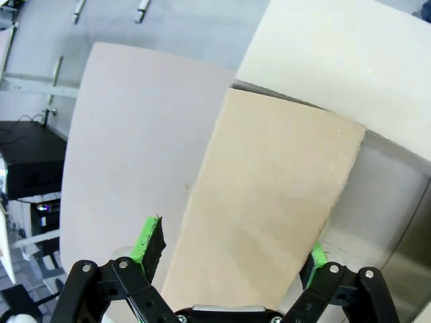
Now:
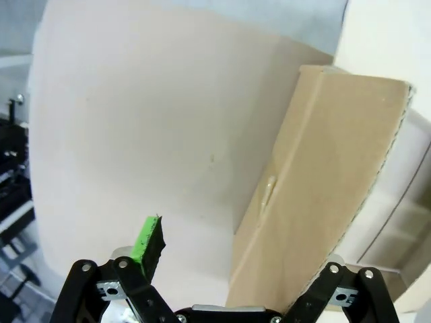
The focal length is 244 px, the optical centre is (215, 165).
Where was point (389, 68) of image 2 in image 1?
[296, 73]
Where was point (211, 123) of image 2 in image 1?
[187, 153]
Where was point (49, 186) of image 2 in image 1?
[73, 192]
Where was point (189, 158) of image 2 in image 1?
[169, 183]
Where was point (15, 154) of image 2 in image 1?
hidden
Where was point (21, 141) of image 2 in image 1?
hidden
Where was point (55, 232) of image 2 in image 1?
[71, 233]
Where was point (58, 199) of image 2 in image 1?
[78, 204]
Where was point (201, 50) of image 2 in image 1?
[184, 90]
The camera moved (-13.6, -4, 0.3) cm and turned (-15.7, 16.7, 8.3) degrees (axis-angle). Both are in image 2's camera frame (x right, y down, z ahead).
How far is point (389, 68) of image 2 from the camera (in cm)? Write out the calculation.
Match in image 1: (296, 73)
Lens distortion: too large to triangulate
Depth: about 14.6 cm
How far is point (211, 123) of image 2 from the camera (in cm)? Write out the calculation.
Match in image 1: (187, 153)
Lens distortion: small
With the camera's turn undone = (187, 153) rotated by (15.7, -16.7, -8.3) degrees = (99, 90)
Parallax in x = 99 - 211 = -112 px
Pixels from centre = 99 - 215 = -116 px
Depth = (focal length * move right - pixels from centre * move ahead) / parallax = (244 * (-13.6) - (-116) * 0.3) / (-112) = (-3318.4 - (-34.8)) / (-112) = -3283.6 / (-112) = 29.3 cm
